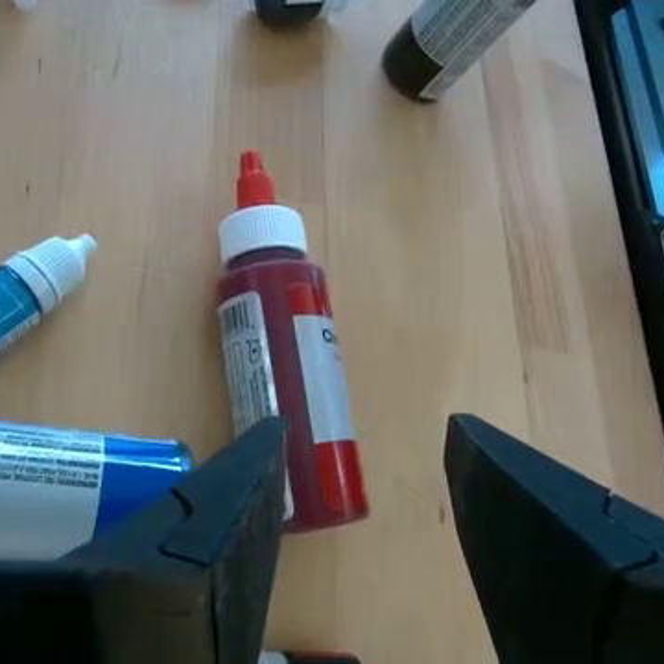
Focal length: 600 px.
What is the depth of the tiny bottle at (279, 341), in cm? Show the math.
Actual span ≈ 3.2 cm
Edges: (224, 351), (335, 331)
Span in pixels = √((335 - 224)² + (351 - 331)²) = 113 px
Distance from the camera = focal length × actual span / span in pixels = 600 × 3.2 / 113 = 17.0 cm
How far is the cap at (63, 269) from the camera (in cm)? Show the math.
Actual span ≈ 1.5 cm
Edges: (41, 242), (75, 285)
Span in pixels = √((75 - 41)² + (285 - 242)²) = 55 px
Distance from the camera = focal length × actual span / span in pixels = 600 × 1.5 / 55 = 16.4 cm
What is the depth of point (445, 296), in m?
0.246
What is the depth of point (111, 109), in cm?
20.1
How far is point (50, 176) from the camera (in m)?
0.183
